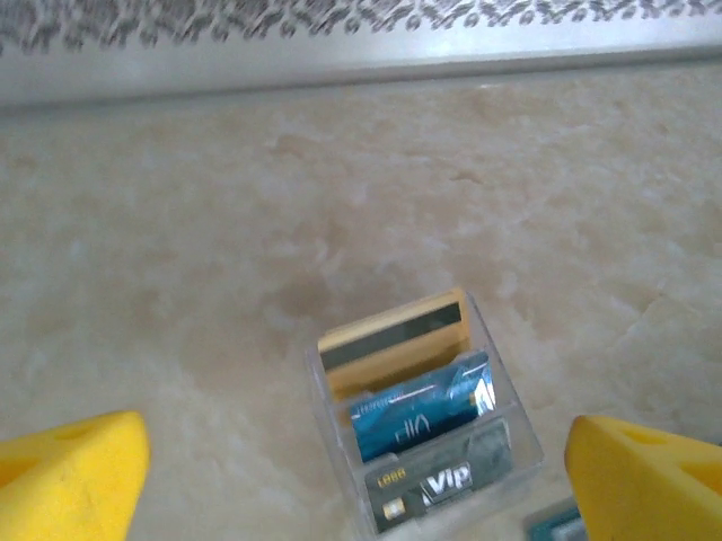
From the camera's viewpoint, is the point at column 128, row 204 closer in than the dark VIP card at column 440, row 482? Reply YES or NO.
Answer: NO
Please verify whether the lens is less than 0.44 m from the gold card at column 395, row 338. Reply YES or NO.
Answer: YES
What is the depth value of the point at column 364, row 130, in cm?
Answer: 40.3 cm
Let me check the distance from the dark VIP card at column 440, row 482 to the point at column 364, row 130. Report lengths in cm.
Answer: 29.7 cm
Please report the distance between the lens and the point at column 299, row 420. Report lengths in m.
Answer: 0.279 m
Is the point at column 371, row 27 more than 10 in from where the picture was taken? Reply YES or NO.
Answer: YES
